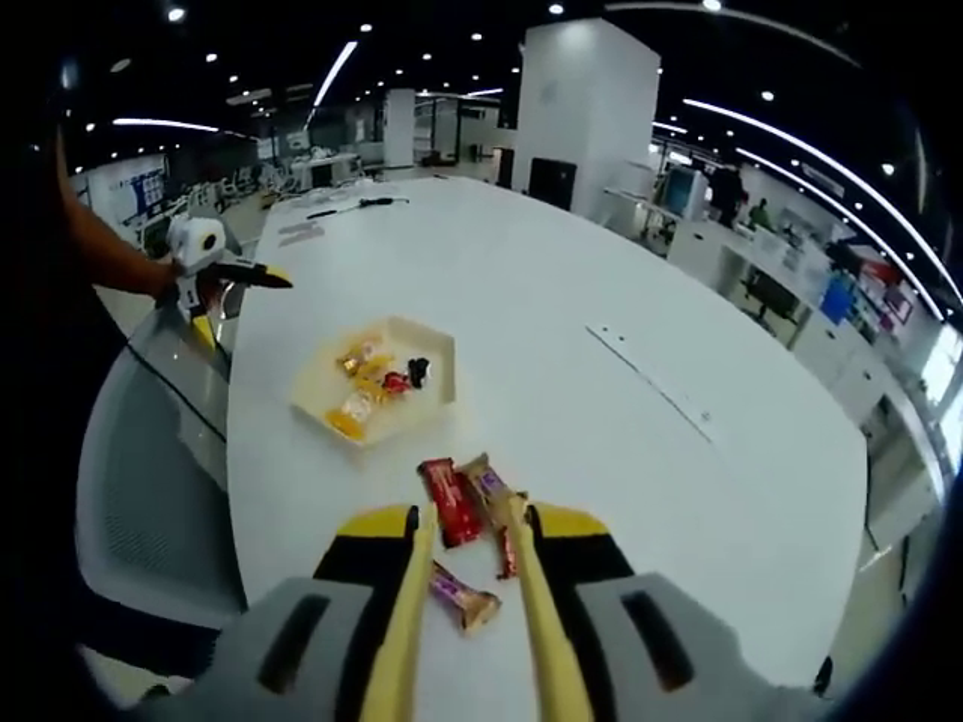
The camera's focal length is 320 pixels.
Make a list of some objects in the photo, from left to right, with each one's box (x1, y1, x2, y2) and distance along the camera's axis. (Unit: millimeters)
gray chair: [235, 167, 256, 196]; 4360 mm
beige hexagonal tray: [290, 316, 456, 447]; 374 mm
black computer monitor: [310, 164, 333, 188]; 4167 mm
yellow wrapped candy: [325, 378, 385, 441]; 331 mm
yellow wrapped candy: [337, 334, 382, 378]; 397 mm
yellow wrapped candy: [354, 353, 394, 382]; 383 mm
red wrapped candy: [382, 372, 412, 396]; 370 mm
white square pillar: [384, 89, 415, 168]; 4768 mm
black wrapped candy: [408, 358, 430, 390]; 402 mm
red candy bar: [417, 459, 482, 548]; 261 mm
purple gold candy bar: [429, 561, 501, 635]; 195 mm
red candy bar: [497, 526, 518, 581]; 231 mm
black computer monitor: [528, 158, 578, 211]; 2445 mm

